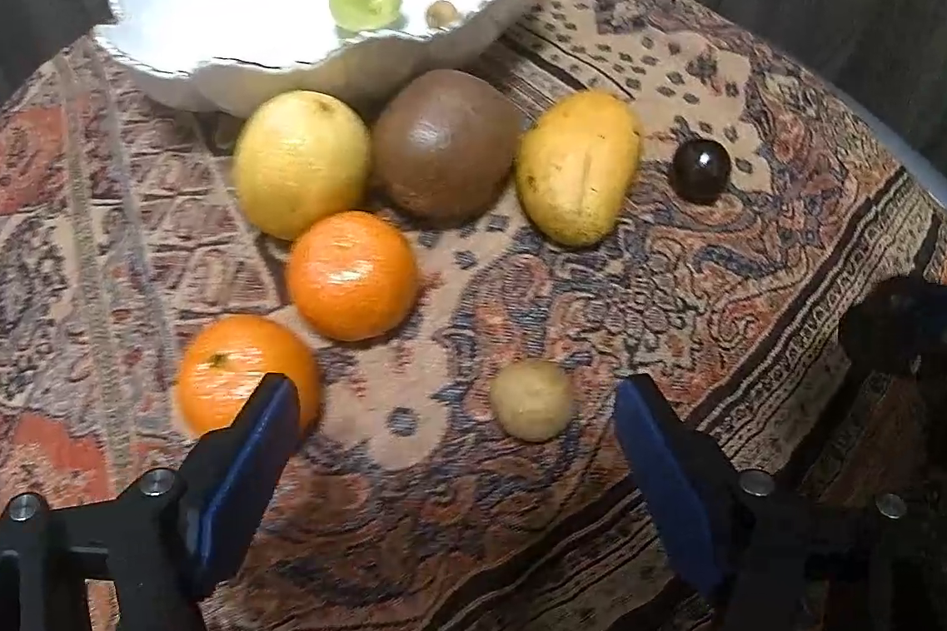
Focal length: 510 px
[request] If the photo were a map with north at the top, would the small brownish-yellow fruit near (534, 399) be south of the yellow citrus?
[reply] Yes
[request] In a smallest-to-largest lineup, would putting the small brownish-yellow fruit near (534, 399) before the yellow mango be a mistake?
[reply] No
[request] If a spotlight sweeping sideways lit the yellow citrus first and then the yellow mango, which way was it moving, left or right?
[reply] Right
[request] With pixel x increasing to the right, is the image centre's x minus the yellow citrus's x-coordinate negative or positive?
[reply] Positive
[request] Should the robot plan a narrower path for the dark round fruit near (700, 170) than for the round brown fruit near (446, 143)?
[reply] Yes
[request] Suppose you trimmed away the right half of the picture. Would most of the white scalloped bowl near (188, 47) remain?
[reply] Yes
